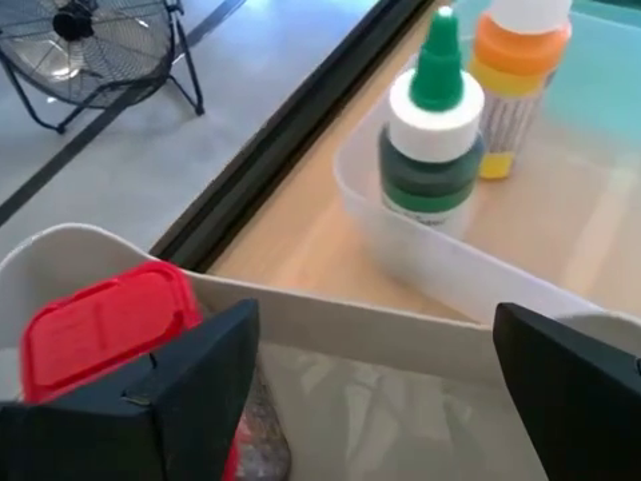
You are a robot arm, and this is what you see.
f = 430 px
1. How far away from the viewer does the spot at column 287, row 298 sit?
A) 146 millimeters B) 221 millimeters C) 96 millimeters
A
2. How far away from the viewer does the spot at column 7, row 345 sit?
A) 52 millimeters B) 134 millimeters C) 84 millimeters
B
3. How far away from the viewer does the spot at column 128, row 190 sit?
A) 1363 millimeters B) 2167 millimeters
A
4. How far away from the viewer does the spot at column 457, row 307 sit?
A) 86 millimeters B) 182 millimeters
B
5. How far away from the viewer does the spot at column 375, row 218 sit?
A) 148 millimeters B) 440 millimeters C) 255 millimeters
A
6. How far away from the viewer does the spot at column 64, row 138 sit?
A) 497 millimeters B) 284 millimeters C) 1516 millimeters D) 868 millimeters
C
